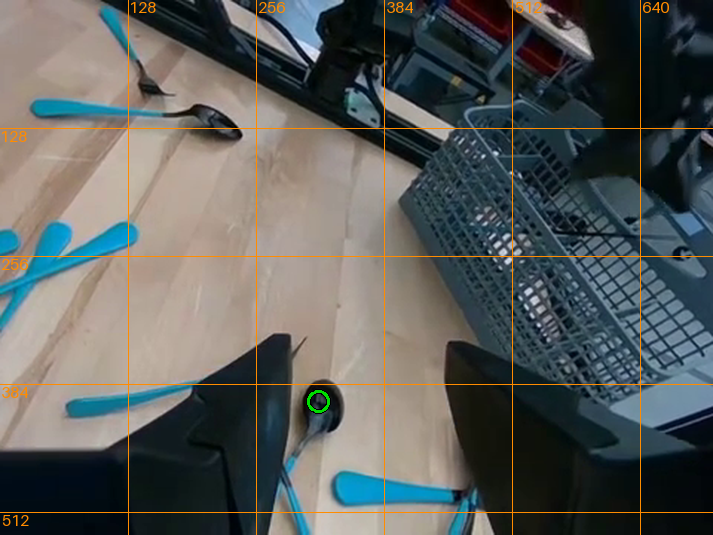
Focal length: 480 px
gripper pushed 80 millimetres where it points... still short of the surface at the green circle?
yes
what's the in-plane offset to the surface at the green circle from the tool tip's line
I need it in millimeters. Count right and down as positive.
(-15, +159)
